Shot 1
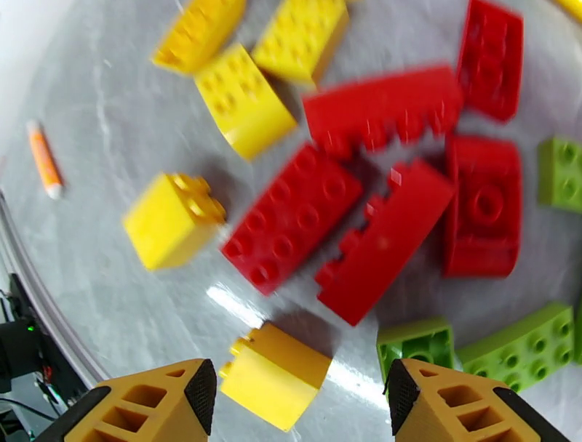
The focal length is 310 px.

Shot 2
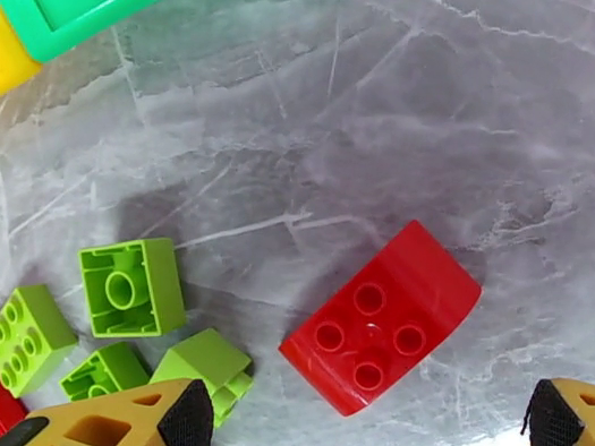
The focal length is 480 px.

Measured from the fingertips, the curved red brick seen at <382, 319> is 0.042 meters away.
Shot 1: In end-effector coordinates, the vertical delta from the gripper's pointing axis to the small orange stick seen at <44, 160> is 0.043 meters up.
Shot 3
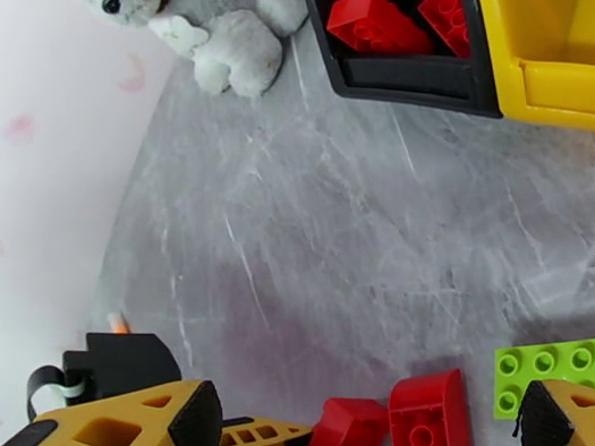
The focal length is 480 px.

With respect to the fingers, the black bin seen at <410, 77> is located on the right.
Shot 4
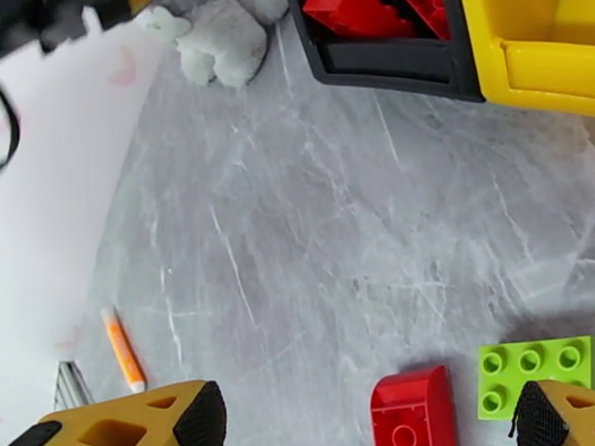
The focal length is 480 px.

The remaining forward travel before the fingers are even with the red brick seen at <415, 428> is 0.055 meters.
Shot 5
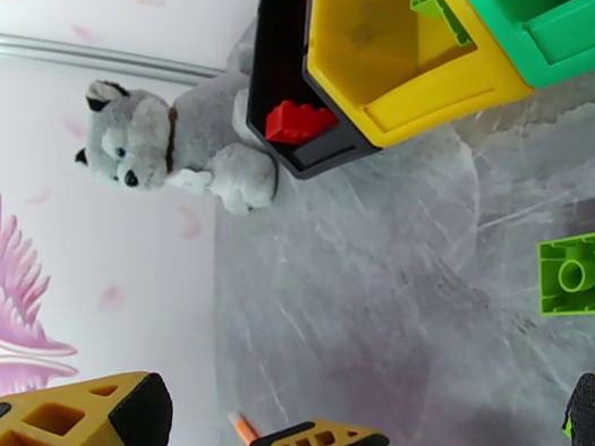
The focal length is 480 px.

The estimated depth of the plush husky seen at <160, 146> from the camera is 0.458 meters.
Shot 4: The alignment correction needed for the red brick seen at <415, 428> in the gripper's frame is 0.019 meters right and 0.099 meters down.
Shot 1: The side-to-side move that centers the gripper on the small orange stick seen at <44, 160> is 0.246 meters left.
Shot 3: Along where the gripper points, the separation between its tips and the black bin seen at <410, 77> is 0.187 meters.
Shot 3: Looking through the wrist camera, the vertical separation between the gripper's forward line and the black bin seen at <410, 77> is 0.013 meters up.
